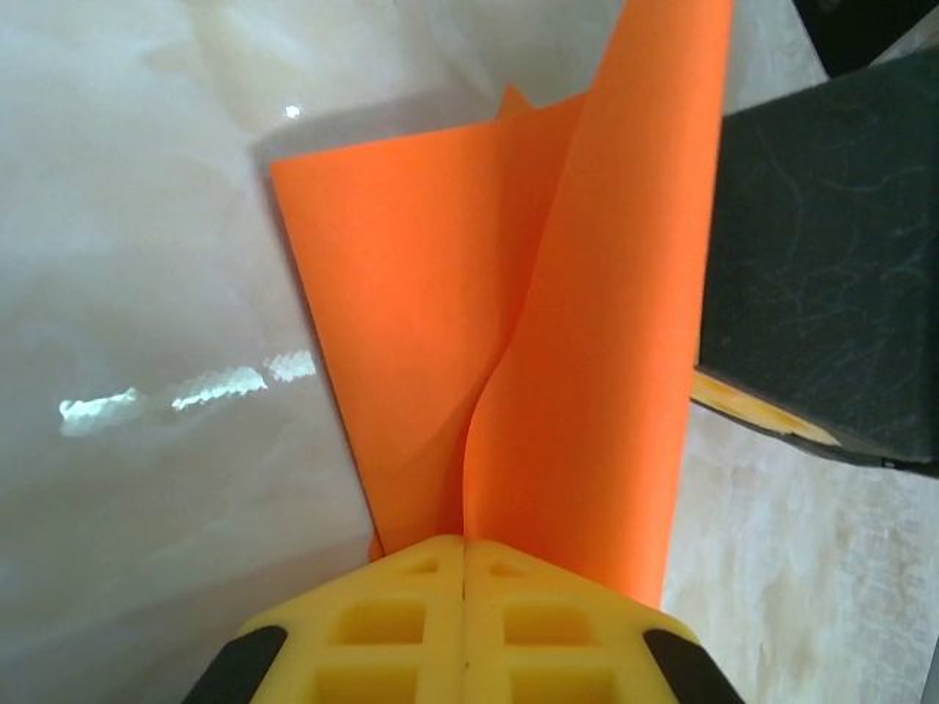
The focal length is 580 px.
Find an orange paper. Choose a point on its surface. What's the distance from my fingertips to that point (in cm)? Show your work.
Where the fingertips would meet: at (464, 567), depth ≈ 9.4 cm
Orange paper: at (503, 270), depth ≈ 9.3 cm
Forward = object depth - fingertip depth = 9.3 - 9.4 = -0.1 cm
Right of the fingertips ≈ 0.6 cm
Down from the fingertips ≈ -4.8 cm
Straight-line distance = √(forward² + right² + down²) = √((-0.1)² + 0.6² + (-4.8)²) = 4.8 cm
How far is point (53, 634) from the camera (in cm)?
6.3
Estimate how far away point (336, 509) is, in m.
0.087
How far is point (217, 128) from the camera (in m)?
0.077
